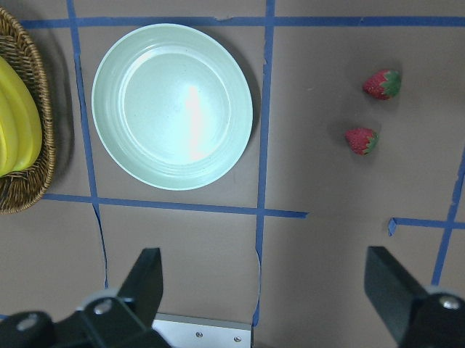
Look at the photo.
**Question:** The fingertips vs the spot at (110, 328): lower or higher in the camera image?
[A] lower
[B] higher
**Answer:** B

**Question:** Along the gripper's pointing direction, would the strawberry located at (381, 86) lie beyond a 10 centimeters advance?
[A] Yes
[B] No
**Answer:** A

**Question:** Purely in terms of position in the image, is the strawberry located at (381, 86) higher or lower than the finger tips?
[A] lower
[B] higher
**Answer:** B

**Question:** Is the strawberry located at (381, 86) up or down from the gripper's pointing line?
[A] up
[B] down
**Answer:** A

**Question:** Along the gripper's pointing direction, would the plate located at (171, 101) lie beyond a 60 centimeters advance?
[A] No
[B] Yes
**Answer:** A

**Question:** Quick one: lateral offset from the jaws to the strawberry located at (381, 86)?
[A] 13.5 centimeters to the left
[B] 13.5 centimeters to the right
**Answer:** B

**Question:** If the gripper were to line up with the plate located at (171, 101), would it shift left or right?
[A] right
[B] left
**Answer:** B

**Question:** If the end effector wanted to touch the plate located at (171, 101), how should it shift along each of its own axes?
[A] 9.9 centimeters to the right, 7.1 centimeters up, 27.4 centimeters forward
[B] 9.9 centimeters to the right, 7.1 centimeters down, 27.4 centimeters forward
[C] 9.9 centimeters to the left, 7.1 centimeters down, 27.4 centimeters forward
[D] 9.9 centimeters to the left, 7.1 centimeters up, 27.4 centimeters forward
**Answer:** D

